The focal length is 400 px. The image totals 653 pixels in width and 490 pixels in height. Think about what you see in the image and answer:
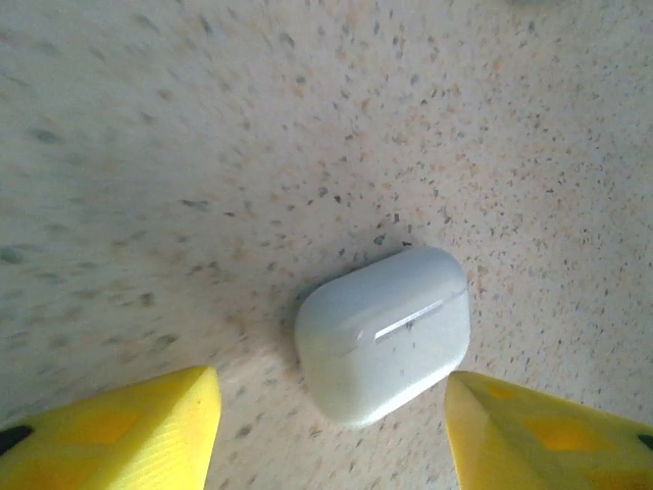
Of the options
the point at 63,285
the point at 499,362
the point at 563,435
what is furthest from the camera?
the point at 499,362

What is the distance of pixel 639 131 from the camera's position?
0.693ft

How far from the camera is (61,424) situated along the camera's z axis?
65 mm

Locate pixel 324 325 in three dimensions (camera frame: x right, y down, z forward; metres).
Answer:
(0.000, 0.022, 0.106)

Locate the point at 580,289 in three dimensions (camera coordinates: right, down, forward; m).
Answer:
(0.128, 0.023, 0.199)

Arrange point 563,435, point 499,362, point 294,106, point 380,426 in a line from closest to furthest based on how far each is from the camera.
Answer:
point 563,435
point 294,106
point 380,426
point 499,362

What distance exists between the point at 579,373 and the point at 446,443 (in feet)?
0.32

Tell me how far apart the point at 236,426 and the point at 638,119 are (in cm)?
24.5

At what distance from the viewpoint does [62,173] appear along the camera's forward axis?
0.09 m

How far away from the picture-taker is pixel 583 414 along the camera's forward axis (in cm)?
6.8

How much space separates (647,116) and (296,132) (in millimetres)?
213

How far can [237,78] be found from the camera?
0.334 feet

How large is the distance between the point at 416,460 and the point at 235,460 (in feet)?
0.25

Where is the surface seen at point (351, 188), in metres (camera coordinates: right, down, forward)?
(0.008, -0.017, 0.123)

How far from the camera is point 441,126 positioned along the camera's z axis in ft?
0.46

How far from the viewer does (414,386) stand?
11.8cm

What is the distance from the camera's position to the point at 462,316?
126 millimetres

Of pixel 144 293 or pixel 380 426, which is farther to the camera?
pixel 380 426

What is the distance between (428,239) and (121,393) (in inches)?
4.14

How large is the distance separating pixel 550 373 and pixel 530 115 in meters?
0.12

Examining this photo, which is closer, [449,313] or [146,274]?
[146,274]

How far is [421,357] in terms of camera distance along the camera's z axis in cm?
11.8
